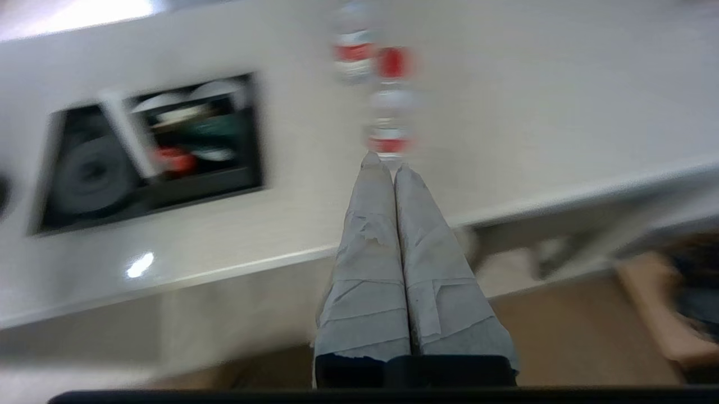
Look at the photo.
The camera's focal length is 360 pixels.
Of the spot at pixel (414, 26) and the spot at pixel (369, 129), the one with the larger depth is the spot at pixel (414, 26).
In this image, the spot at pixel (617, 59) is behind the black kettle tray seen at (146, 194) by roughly 3.7 in.
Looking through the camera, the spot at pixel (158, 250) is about 20.8 in away.
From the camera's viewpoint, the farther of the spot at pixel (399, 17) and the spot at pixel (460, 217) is the spot at pixel (399, 17).
